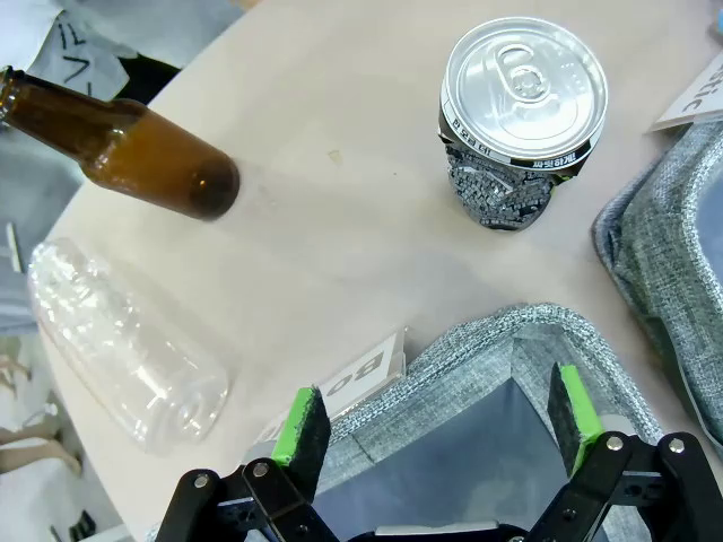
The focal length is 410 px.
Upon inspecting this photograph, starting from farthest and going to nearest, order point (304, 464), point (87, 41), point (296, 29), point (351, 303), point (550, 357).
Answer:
point (87, 41), point (296, 29), point (351, 303), point (550, 357), point (304, 464)

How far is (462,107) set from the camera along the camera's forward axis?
120 mm

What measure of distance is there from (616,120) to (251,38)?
296 mm

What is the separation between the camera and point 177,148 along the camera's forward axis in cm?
22.2

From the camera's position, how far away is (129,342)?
0.31 m

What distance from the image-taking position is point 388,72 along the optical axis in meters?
0.27

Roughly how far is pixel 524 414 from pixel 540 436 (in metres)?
0.02

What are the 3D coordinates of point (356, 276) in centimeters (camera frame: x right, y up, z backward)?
(-0.3, 0.1, -26.0)

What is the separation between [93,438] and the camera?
31.9 centimetres

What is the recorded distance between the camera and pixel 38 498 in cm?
129.9

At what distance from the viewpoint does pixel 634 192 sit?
0.696ft

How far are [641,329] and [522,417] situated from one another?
0.298ft

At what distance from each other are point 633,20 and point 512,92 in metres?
0.23

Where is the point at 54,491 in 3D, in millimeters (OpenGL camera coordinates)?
(-1355, -948, -1254)

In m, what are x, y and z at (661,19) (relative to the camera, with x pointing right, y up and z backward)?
(0.235, 0.201, -0.210)

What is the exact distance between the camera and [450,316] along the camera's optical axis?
0.24 meters

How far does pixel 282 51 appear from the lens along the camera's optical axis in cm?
29.4

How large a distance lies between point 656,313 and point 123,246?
15.39 inches

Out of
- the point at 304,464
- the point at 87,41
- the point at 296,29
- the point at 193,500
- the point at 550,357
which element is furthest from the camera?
the point at 87,41

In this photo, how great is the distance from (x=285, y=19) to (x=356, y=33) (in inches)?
2.83

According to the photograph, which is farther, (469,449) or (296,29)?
(296,29)

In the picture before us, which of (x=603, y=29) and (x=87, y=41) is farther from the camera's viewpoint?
(x=87, y=41)

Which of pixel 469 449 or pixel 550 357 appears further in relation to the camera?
pixel 469 449
